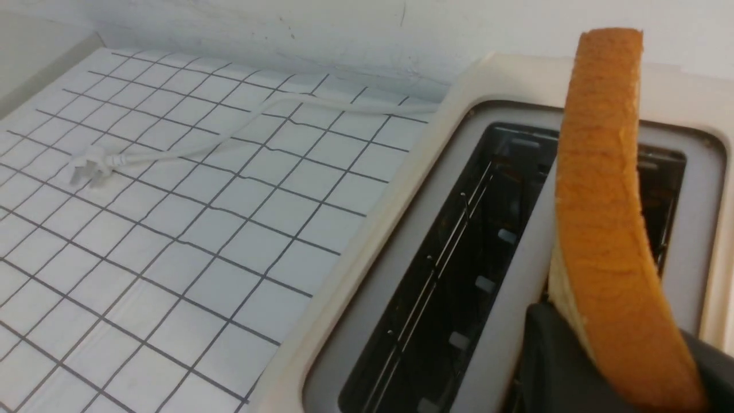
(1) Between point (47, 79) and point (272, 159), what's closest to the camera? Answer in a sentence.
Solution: It's point (272, 159).
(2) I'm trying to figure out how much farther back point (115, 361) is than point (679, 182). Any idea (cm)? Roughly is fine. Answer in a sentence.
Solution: My estimate is 19 cm.
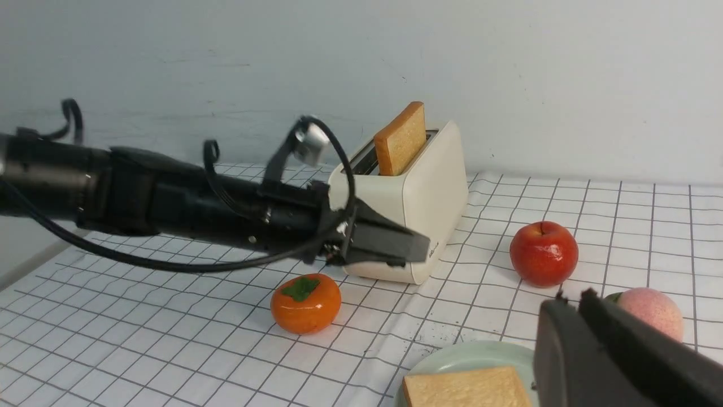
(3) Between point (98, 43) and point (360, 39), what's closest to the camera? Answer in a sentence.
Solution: It's point (360, 39).
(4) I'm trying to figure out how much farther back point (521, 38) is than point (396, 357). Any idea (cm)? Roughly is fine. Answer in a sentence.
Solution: My estimate is 20 cm.
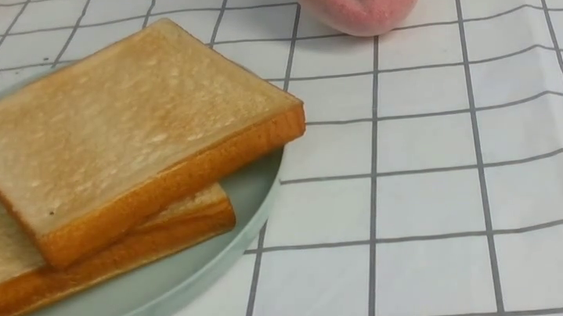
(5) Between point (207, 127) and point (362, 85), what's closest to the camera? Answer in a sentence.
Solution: It's point (207, 127).
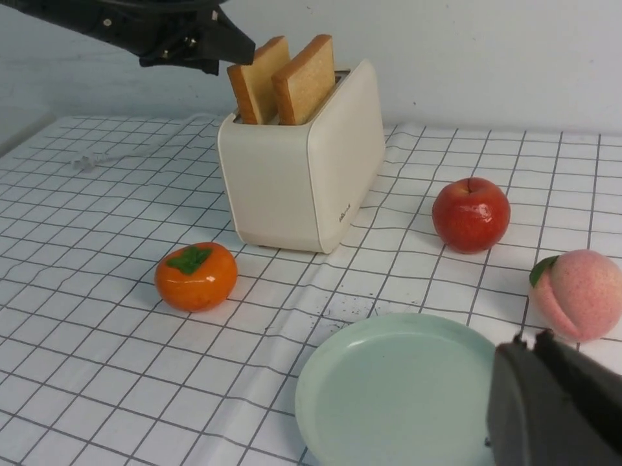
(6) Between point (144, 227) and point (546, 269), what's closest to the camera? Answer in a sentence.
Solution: It's point (546, 269).
